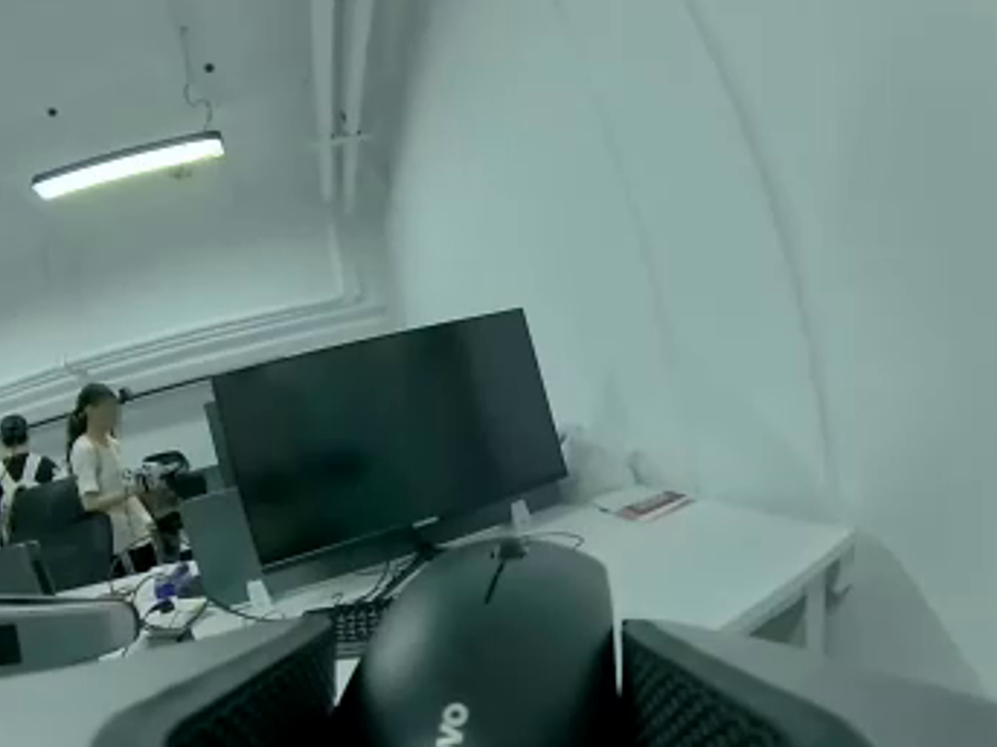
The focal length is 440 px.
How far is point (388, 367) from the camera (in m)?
0.772
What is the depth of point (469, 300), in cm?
192.4
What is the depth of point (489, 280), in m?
1.653
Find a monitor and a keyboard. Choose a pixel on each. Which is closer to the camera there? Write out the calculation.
Monitor: at (402, 431), depth: about 77.1 cm
Keyboard: at (356, 620), depth: about 61.9 cm
Compare the depths: 61.9 < 77.1
Closer to the camera: keyboard
